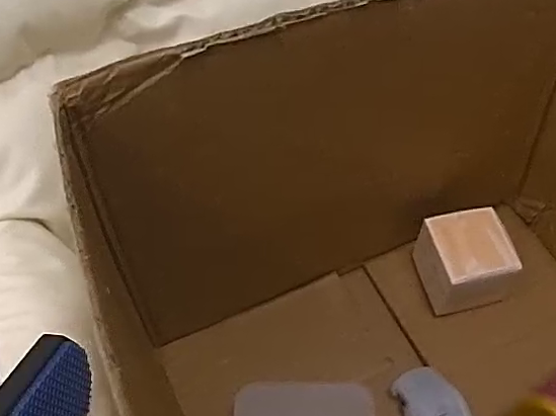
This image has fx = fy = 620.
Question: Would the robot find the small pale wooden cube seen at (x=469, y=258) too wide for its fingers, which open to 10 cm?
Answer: No.

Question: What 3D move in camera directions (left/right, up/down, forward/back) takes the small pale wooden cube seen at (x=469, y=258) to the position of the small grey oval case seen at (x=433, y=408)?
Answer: Left 2.6 cm, then down 8.3 cm, then back 3.9 cm.

